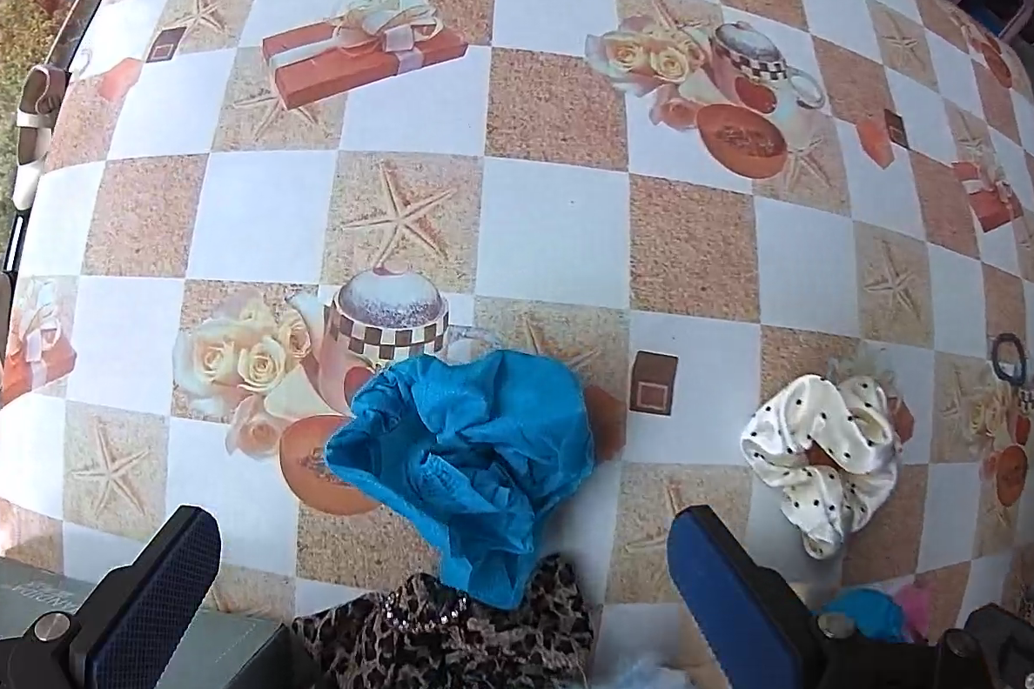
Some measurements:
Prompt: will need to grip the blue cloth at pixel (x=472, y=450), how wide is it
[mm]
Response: About 82 millimeters.

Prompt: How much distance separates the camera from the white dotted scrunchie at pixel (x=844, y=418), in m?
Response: It's about 0.164 meters away.

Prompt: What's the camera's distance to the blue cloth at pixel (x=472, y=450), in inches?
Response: I'd say 6.8 inches.

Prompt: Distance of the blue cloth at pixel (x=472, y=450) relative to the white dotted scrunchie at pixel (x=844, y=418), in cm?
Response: Just about 14.7 centimeters.

